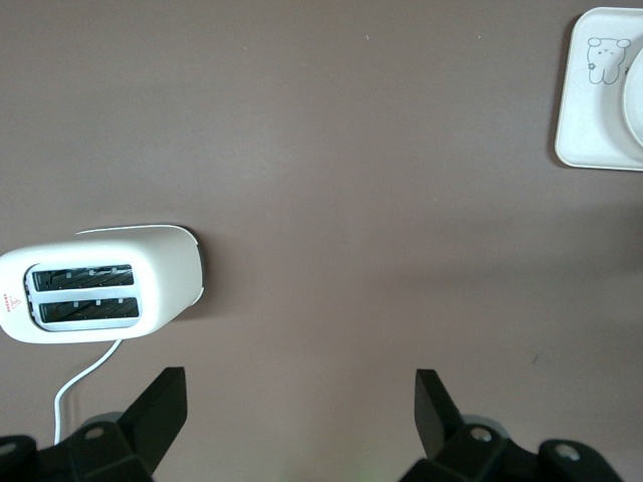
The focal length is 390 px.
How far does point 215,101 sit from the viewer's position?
0.590 m

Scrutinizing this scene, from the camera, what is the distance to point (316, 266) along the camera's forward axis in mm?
626

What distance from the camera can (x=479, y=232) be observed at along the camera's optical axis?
23.97 inches

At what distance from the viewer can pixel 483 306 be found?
627 mm

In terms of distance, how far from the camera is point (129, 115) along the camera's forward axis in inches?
23.53

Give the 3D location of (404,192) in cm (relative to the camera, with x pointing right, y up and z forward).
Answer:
(12.3, 8.2, 60.3)

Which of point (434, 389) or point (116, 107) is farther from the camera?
point (116, 107)

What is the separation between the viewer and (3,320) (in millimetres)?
494

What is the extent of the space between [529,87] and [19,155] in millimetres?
795

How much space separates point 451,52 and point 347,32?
0.157 m

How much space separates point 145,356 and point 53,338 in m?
0.184

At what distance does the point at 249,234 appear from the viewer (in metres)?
0.621

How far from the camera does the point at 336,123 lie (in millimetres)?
590

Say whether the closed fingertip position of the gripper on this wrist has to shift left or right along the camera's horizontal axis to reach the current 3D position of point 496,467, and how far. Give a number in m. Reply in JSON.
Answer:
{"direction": "right", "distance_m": 0.052}

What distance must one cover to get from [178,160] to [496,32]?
0.513 meters

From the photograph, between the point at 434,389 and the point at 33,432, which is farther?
the point at 33,432

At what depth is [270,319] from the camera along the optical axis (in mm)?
643

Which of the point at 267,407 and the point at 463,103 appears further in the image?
the point at 267,407

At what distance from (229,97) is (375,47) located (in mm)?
230

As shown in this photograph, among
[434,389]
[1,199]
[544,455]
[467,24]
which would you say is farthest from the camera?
[1,199]

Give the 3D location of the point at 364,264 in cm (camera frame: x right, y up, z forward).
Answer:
(6.3, -3.1, 62.3)

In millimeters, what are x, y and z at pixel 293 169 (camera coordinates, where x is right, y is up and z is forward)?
(-48, 118, 603)

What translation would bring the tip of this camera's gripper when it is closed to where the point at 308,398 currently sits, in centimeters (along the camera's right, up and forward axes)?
(-1.7, -19.9, 49.8)

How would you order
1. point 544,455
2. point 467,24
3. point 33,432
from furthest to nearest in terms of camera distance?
point 33,432
point 467,24
point 544,455

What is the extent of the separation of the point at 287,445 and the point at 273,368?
14.7 centimetres

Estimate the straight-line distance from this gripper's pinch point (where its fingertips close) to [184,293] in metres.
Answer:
0.431

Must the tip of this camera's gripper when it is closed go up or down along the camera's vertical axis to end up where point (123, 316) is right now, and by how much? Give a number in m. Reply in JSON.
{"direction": "down", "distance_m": 0.030}
